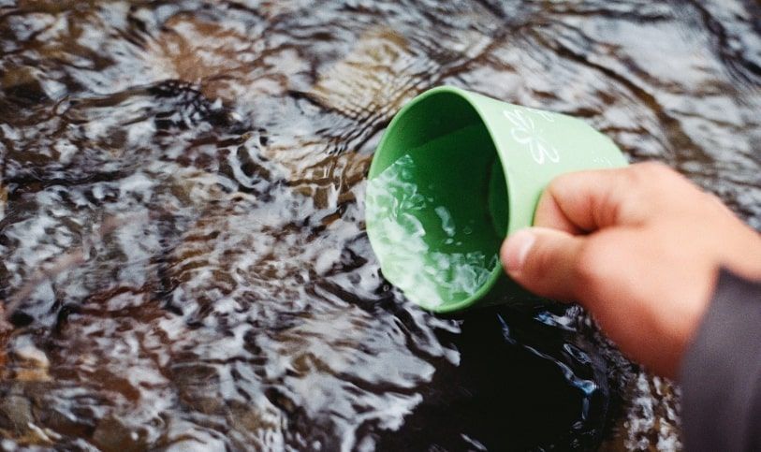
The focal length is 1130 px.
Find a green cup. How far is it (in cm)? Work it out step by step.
Position in the image: (466, 191)
Edge pixels: (384, 275), (545, 112)
Apparent size = sqrt((545 - 384)^2 + (275 - 112)^2) = 229 px
Real size ≈ 9.1 cm
Distance from the camera = focal length * real size / apparent size = 1130 * 9.1 / 229 = 44.9 cm
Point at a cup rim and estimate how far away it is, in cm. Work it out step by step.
Position in the image: (509, 194)
Edge pixels: (431, 89), (477, 300)
Apparent size = sqrt((477 - 431)^2 + (300 - 89)^2) = 216 px
Real size ≈ 7.4 cm
Distance from the camera = focal length * real size / apparent size = 1130 * 7.4 / 216 = 38.7 cm
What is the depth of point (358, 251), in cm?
46.1
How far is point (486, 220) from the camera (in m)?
0.468
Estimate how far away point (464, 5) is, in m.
0.601
